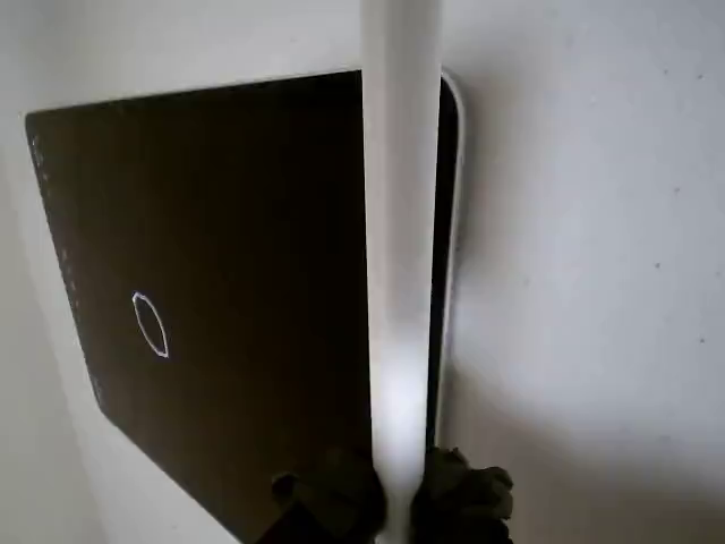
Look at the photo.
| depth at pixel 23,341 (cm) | 36.4 |
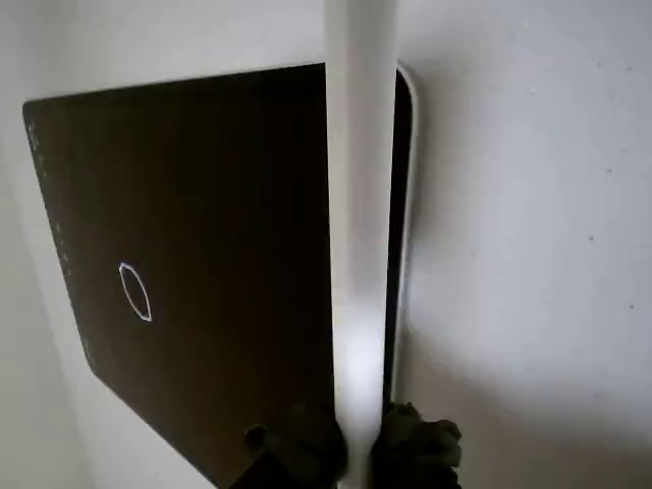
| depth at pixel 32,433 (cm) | 40.1 |
